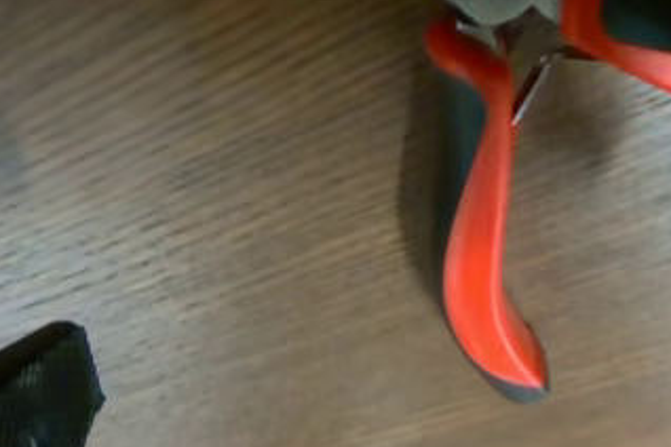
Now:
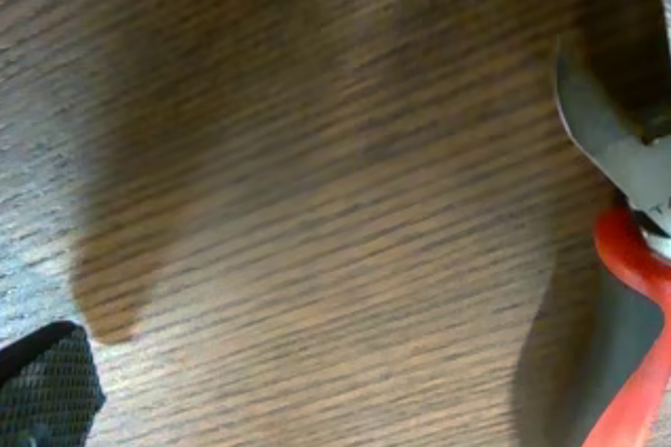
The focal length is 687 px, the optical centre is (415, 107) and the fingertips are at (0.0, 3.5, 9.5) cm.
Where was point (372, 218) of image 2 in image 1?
[243, 37]
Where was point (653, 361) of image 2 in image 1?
[489, 149]
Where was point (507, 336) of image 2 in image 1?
[383, 157]
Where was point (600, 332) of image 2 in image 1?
[450, 137]
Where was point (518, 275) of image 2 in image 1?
[381, 92]
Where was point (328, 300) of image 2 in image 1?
[219, 125]
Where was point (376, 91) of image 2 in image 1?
out of view
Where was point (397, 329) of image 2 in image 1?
[284, 153]
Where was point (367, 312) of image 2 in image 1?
[255, 135]
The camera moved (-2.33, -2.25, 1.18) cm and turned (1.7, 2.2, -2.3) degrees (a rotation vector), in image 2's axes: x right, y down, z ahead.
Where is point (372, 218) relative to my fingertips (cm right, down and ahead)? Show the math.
Same point in image 1: (243, 37)
Lens distortion: small
Corrected for the turn = (243, 37) rotated by (-1.7, -2.2, 2.3) degrees = (218, 49)
Parallax in y = 49 − 218 = -169 px
Pixels from centre = 49 − 107 = -58 px
Depth = (focal length × move down − pixels from centre × move ahead) ÷ parallax = (687 × (-2.25) − (-58) × 1.18) ÷ (-169) = (-1545.75 − (-68.44)) ÷ (-169) = -1477.31 ÷ (-169) = 8.7 cm
Right of the camera = (x − centre x) × depth ÷ focal length = (372 − 415) × 8.7 ÷ 687 = -0.5 cm
Down from the camera = (y − centre y) × depth ÷ focal length = (218 − 107) × 8.7 ÷ 687 = 1.4 cm
From the fingertips = (right, down, depth) − fingertips = (-0.5, 1.4, 8.7) − (0.0, 3.5, 9.5) = (-0.5, -2.1, -0.8) cm
Would closing now pinch that exact spot? no
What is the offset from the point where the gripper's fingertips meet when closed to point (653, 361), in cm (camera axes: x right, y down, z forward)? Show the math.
Same point in image 1: (489, 149)
Lens distortion: small
Corrected for the turn = (489, 149) rotated by (-1.7, -2.2, 2.3) degrees = (460, 172)
Parallax in x = 460 − 653 = -193 px
Pixels from centre = 460 − 415 = 45 px
Depth = (focal length × move right − pixels from centre × move ahead) ÷ parallax = (687 × (-2.33) − 45 × 1.18) ÷ (-193) = (-1600.71 − 53.1) ÷ (-193) = -1653.81 ÷ (-193) = 8.6 cm
Right of the camera = (x − centre x) × depth ÷ focal length = (653 − 415) × 8.6 ÷ 687 = 3.0 cm
Down from the camera = (y − centre y) × depth ÷ focal length = (361 − 107) × 8.6 ÷ 687 = 3.2 cm
From the fingertips = (right, down, depth) − fingertips = (3.0, 3.2, 8.6) − (0.0, 3.5, 9.5) = (3.0, -0.3, -0.9) cm
Would closing now pinch that exact spot? maybe
